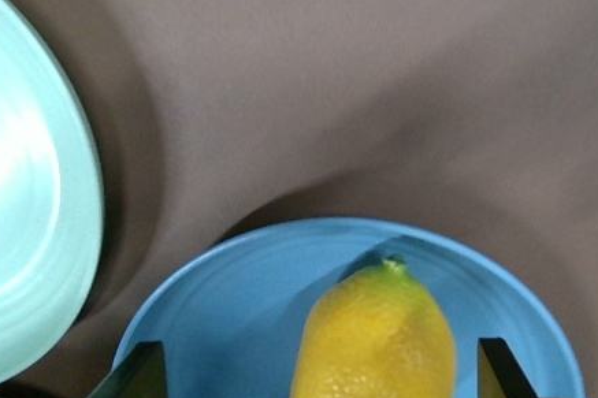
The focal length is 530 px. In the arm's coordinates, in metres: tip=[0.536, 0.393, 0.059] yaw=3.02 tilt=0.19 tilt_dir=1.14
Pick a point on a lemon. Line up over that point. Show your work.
Lemon: pixel (375, 378)
Spot straight below the gripper: (337, 261)
Gap right in the image ≈ 0.017 m
Gap up in the image ≈ -0.020 m
Image right, in the arm's axes = (cos(yaw), sin(yaw)) = (cos(3.02), sin(3.02)) = (-0.993, 0.121)
Image up, in the arm's axes = (-sin(yaw), cos(yaw)) = (-0.121, -0.993)
Move = gap right * image right + gap up * image up = 0.017 * (-0.993, 0.121) + (-0.020) * (-0.121, -0.993) = (-0.014, 0.022) m
New position = tip + move = (0.536, 0.393) + (-0.014, 0.022) = (0.522, 0.415) m
Distance to move = sqrt((-0.014)^2 + 0.022^2) = 0.026 m
Already lined up (within 0.02 m)? 0.026 >= 0.02, so no
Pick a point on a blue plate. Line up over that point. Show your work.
Blue plate: pixel (225, 323)
Spot straight below the gripper: (337, 261)
Gap right in the image ≈ -0.051 m
Gap up in the image ≈ -0.034 m
Image right, in the arm's axes = (cos(yaw), sin(yaw)) = (cos(3.02), sin(3.02)) = (-0.993, 0.121)
Image up, in the arm's axes = (-sin(yaw), cos(yaw)) = (-0.121, -0.993)
Move = gap right * image right + gap up * image up = -0.051 * (-0.993, 0.121) + (-0.034) * (-0.121, -0.993) = (0.055, 0.028) m
New position = tip + move = (0.536, 0.393) + (0.055, 0.028) = (0.591, 0.421) m
Distance to move = sqrt(0.055^2 + 0.028^2) = 0.062 m
Already lined up (within 0.02 m)? 0.062 >= 0.02, so no
